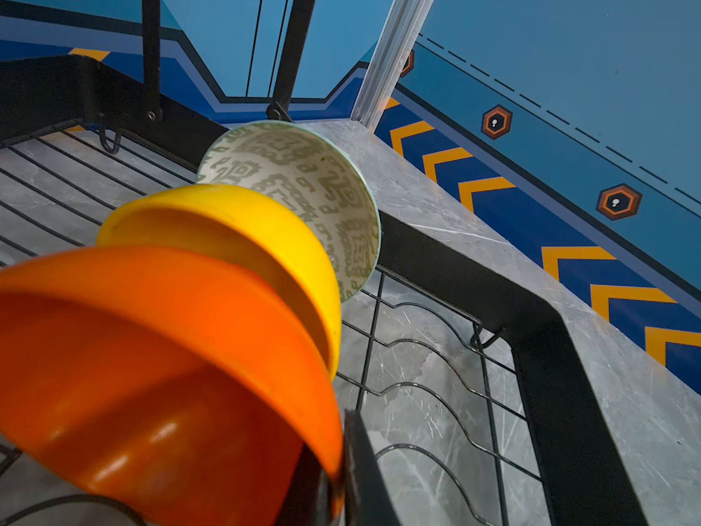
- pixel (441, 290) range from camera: 11 inches
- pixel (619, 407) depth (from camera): 12 inches
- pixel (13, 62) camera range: 7 inches
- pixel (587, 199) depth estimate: 18 inches
